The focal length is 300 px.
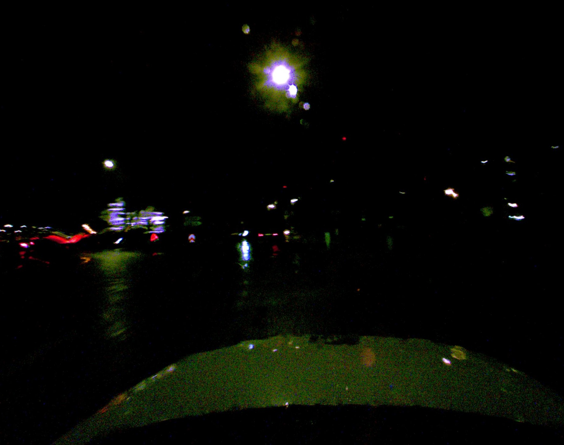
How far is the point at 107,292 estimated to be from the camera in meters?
8.72

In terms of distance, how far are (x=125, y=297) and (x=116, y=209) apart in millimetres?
29615

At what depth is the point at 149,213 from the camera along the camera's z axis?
35272 millimetres

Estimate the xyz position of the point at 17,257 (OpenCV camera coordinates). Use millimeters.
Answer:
(-19445, 2612, 26131)

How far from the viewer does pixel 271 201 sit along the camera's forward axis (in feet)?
91.8

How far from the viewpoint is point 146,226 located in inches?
1385

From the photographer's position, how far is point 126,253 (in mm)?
39786

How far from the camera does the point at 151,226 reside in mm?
35343

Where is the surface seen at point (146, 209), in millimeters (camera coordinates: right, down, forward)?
(-14168, -1412, 35095)

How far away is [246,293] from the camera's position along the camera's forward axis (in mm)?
7208

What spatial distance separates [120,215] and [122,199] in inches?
65.9

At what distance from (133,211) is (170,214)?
6.85 m

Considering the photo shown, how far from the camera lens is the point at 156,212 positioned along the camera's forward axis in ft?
116

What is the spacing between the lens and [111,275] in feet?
41.1

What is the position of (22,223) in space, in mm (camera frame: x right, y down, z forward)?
(-36559, 107, 49813)
